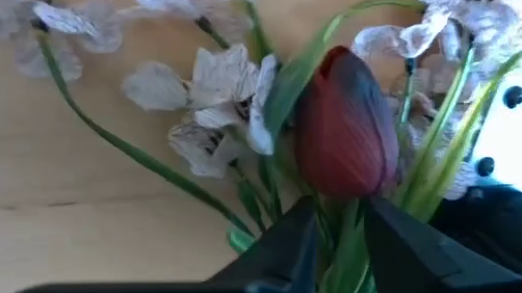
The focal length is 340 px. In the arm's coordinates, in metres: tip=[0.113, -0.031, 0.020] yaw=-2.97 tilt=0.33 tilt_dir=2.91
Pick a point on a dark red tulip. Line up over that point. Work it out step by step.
Dark red tulip: at (339, 122)
Spot straight below the gripper: (345, 207)
Offset right in the picture ~ -0.002 m
Offset up in the picture ~ 0.029 m
Picture right, in the arm's axes = (cos(yaw), sin(yaw)) = (cos(-2.97), sin(-2.97)) = (-0.985, -0.171)
Picture up, in the arm's axes = (-sin(yaw), cos(yaw)) = (0.171, -0.985)
Move = offset right * picture right + offset up * picture up = -0.002 * (-0.985, -0.171) + 0.029 * (0.171, -0.985) = (0.007, -0.028) m
Target = tip + move = (0.113, -0.031) + (0.007, -0.028) = (0.120, -0.059) m
Length of the move = sqrt(0.007**2 + (-0.028)**2) = 0.029 m
Lined up to begin with (within 0.02 m)? 0.029 >= 0.02, so no
